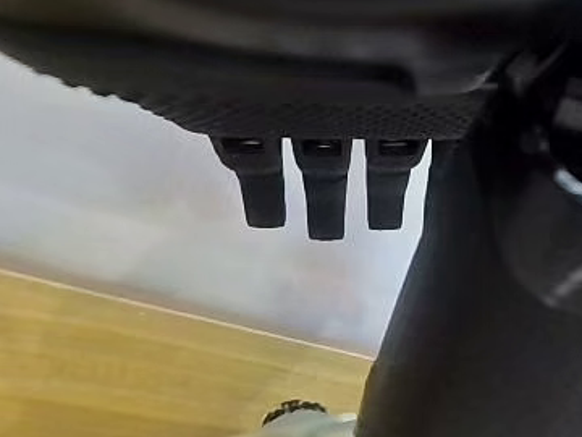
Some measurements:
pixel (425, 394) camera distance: 0.058m
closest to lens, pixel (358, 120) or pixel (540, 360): pixel (540, 360)
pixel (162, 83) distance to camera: 0.065m
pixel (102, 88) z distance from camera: 0.068m
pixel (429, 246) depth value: 0.060m
